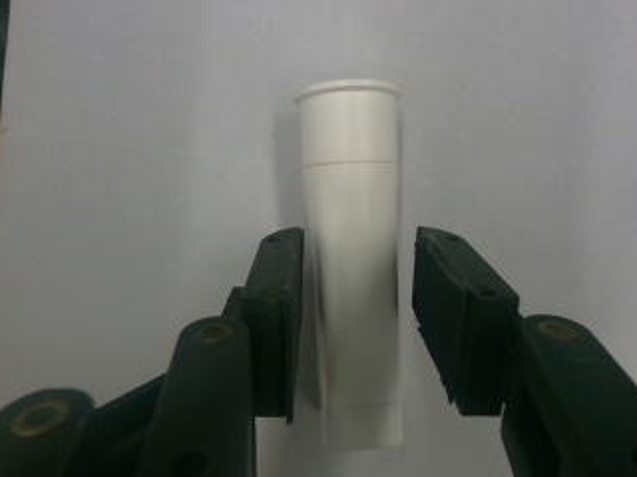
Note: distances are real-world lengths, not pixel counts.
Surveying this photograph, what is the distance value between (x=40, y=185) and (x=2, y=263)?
2.5cm

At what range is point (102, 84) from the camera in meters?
0.121

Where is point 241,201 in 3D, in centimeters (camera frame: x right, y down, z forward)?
(-2.2, -1.1, 12.4)

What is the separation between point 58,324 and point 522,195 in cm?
14.0

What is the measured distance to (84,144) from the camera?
12.2 centimetres

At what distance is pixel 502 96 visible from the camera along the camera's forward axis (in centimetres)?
12.6

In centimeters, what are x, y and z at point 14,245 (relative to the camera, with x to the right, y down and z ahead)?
(-8.6, 0.2, 12.2)

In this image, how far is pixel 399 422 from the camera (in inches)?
3.69

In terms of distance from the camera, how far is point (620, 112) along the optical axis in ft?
0.419

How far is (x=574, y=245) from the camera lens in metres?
0.128

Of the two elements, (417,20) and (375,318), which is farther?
(417,20)

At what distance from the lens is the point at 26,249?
0.402 feet

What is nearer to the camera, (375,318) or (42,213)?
(375,318)

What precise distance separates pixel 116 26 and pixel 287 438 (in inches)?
5.05

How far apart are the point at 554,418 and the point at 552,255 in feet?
0.282

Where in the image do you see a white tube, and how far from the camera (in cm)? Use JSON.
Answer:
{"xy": [351, 259], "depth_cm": 8.9}

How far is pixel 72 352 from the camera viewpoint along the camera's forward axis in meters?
0.124
